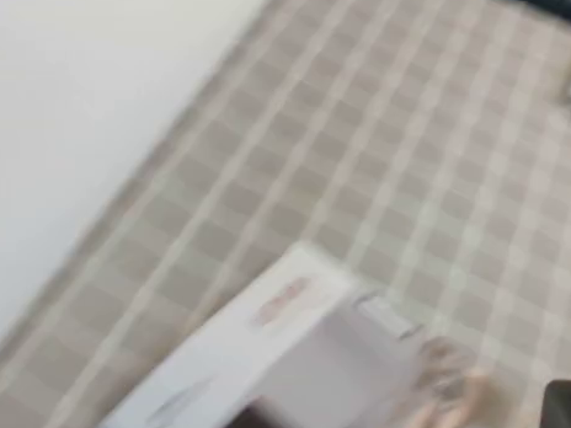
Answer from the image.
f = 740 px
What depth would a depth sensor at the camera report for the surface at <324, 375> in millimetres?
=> approximately 519 millimeters
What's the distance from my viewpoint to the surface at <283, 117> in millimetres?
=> approximately 687 millimeters
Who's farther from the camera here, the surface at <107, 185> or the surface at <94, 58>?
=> the surface at <107, 185>
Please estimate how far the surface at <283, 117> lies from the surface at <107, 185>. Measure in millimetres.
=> approximately 189 millimeters
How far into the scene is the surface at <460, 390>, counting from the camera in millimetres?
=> approximately 527 millimeters
